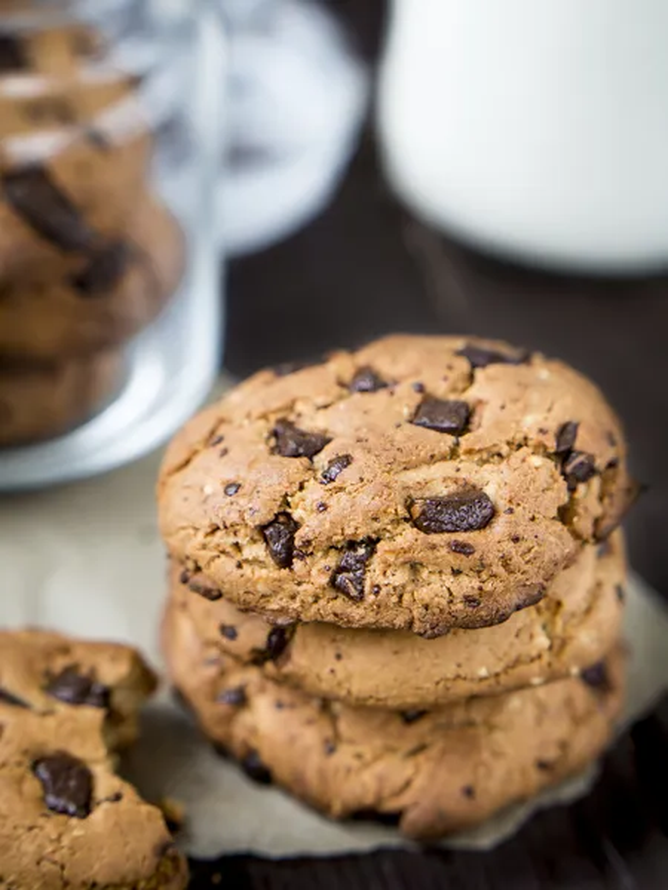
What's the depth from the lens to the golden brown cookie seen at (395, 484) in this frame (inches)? The camera is 11.7 in from the golden brown cookie seen at (395, 484).
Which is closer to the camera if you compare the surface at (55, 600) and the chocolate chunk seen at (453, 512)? The closer one is the chocolate chunk seen at (453, 512).
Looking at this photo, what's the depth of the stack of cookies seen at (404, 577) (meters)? Depth: 0.294 m.
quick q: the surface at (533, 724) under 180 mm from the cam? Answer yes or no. no
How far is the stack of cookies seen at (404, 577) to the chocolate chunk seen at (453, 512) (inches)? I'd say 0.5 in.
